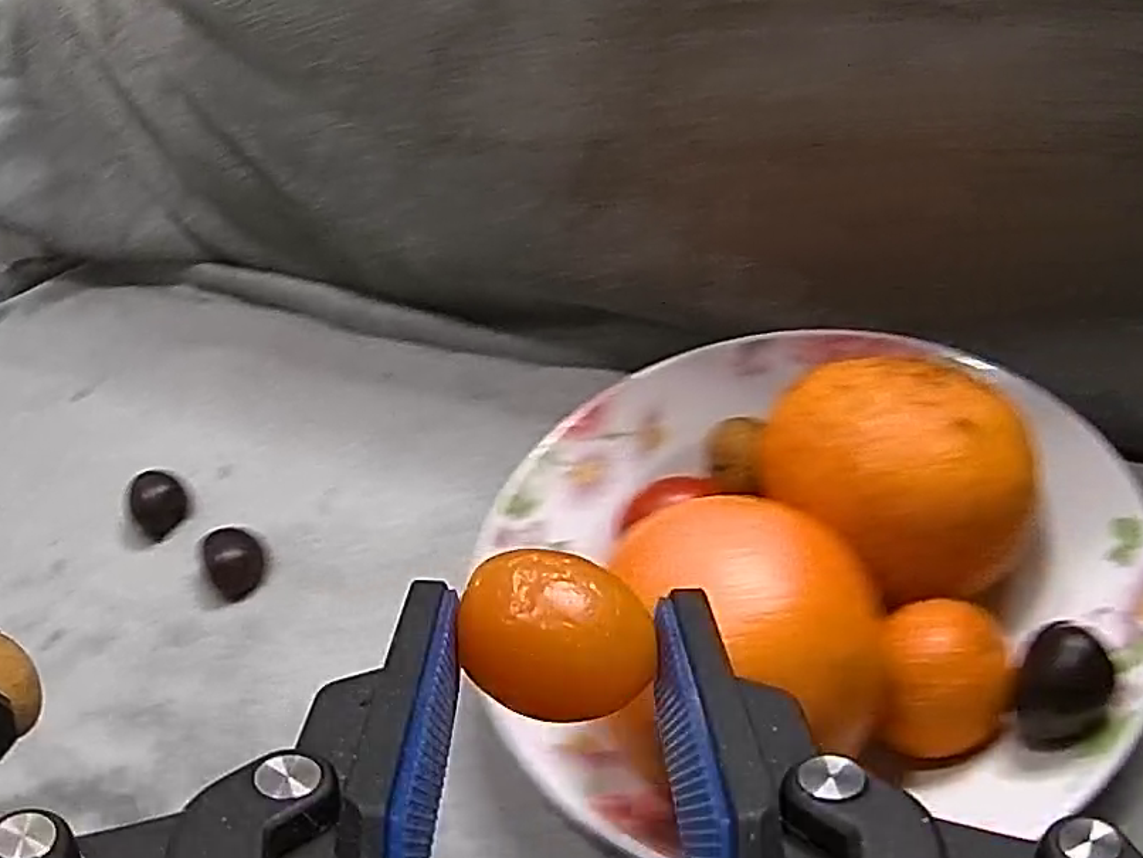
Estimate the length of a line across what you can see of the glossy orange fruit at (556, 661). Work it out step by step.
Actual size ≈ 2.3 cm
Edge pixels: (556, 552), (556, 721)
Apparent size = 721 - 552 = 169 px
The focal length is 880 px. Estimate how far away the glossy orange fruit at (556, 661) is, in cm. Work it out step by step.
Distance from the camera = focal length × actual size / apparent size = 880 × 2.3 / 169 = 12.0 cm
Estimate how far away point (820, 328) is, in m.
0.270
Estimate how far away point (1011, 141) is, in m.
0.202
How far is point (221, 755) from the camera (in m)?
0.220
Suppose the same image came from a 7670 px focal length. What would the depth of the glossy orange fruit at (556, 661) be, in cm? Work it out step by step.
Distance from the camera = focal length × actual size / apparent size = 7670 × 2.3 / 169 = 104.4 cm
